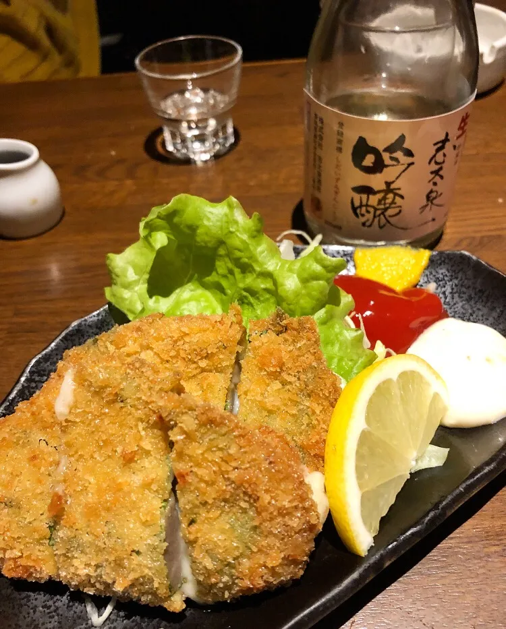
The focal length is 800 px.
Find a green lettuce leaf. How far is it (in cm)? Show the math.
Position in the image: (231, 273)
Opposite edges: (109, 255), (374, 356)
Apparent size = √((374 - 109)² + (356 - 255)²) = 284 px
Actual size ≈ 10.5 cm
Depth = focal length · actual size / apparent size = 800 · 10.5 / 284 = 29.6 cm
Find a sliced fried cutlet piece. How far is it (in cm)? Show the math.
Position in the image: (115, 476)
Opposite edges: (113, 330), (119, 597)
Apparent size = √((119 - 113)² + (597 - 330)²) = 267 px
Actual size ≈ 7.6 cm
Depth = focal length · actual size / apparent size = 800 · 7.6 / 267 = 22.8 cm
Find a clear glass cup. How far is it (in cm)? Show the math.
Position in the image: (193, 93)
Opposite edges: (185, 36), (202, 160)
Apparent size = √((202 - 185)² + (160 - 36)²) = 125 px
Actual size ≈ 6.8 cm
Depth = focal length · actual size / apparent size = 800 · 6.8 / 125 = 43.5 cm
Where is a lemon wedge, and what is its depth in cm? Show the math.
Position in the image: (379, 441)
Opposite edges: (341, 538), (413, 356)
Apparent size = √((413 - 341)² + (538 - 356)²) = 196 px
Actual size ≈ 5.8 cm
Depth = focal length · actual size / apparent size = 800 · 5.8 / 196 = 23.7 cm
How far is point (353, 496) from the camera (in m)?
0.23
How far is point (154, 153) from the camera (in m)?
0.44
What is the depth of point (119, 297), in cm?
29.6
